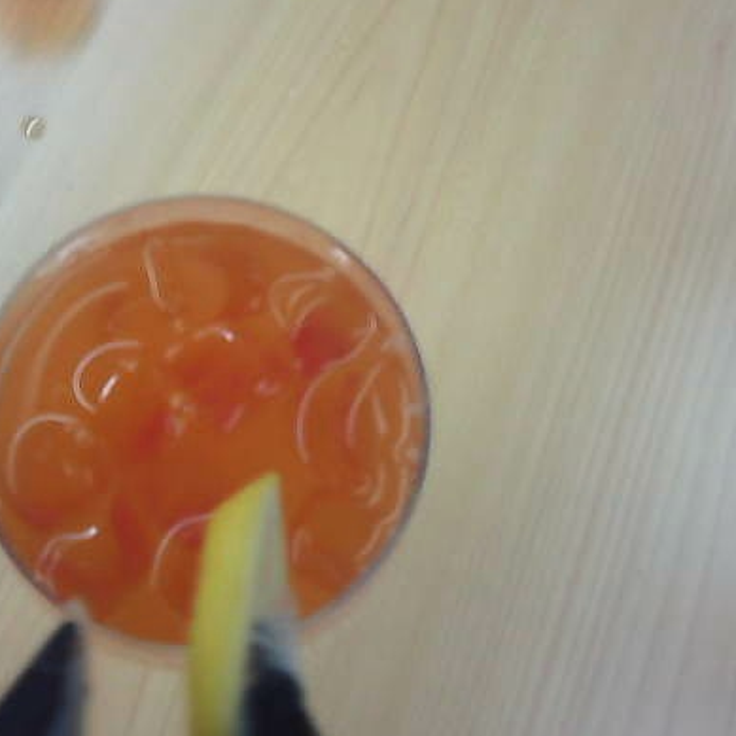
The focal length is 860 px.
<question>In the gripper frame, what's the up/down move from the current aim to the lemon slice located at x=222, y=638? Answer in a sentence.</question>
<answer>The lemon slice located at x=222, y=638 is 0.7cm up.</answer>
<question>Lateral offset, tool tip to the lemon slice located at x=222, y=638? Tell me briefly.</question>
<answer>Looks like 0.7cm to the right.</answer>
